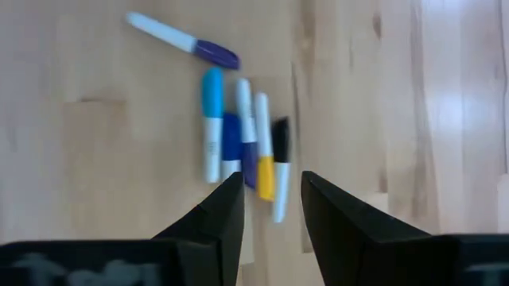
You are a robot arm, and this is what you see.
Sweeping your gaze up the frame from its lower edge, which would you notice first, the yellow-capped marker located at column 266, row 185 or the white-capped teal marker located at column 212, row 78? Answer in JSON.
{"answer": "the yellow-capped marker"}

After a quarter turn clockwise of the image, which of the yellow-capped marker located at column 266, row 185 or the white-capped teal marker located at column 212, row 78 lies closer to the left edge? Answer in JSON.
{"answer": "the yellow-capped marker"}

